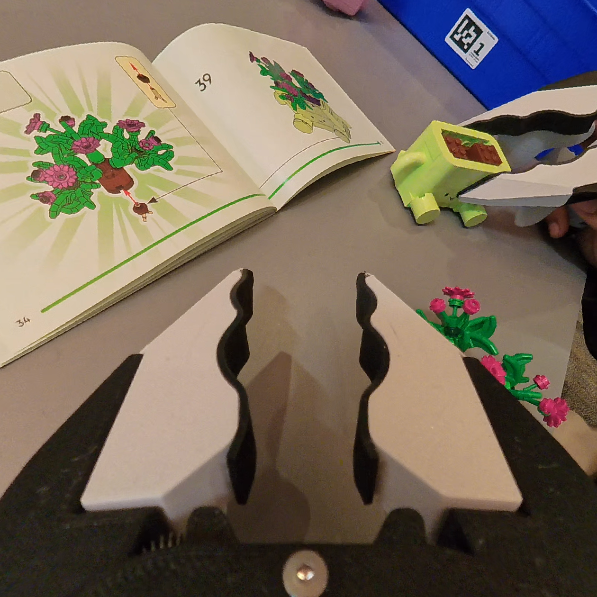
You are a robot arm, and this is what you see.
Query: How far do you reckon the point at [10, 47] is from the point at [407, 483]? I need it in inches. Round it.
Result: 9
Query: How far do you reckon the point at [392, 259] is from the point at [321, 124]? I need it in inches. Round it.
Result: 3
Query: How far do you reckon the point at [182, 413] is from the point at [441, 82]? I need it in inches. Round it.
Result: 16
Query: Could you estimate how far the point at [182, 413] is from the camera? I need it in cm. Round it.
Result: 8
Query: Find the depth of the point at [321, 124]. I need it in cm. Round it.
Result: 22
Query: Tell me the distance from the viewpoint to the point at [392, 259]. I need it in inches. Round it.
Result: 9
